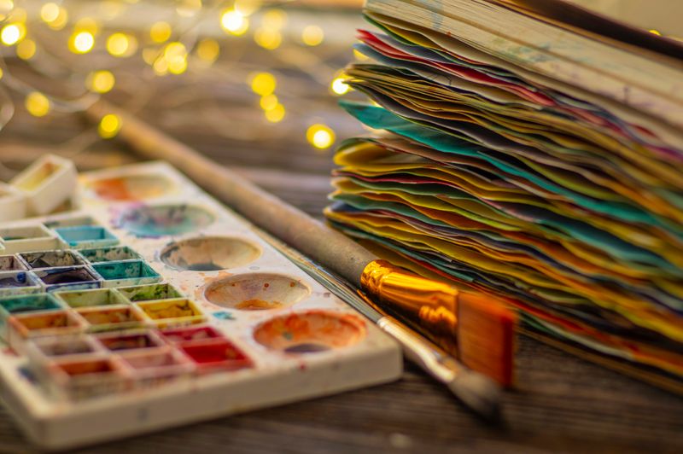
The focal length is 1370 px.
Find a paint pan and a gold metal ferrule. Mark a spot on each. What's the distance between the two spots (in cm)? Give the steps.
Paint pan: pixel (310, 332), depth ≈ 37.4 cm
Gold metal ferrule: pixel (414, 300), depth ≈ 37.5 cm
Difference across the image ≈ 3.0 cm
Depth difference = 37.5 − 37.4 = 0.1 cm
Total distance = √(difference across the image² + depth difference²) = √(3.0² + 0.1²) = 3.0 cm
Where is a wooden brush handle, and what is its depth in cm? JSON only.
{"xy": [245, 197], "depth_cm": 48.5}
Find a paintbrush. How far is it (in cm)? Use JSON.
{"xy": [355, 264], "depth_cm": 40.6}
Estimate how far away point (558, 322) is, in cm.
36.9
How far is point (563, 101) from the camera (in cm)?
35.7
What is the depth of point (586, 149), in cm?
35.2
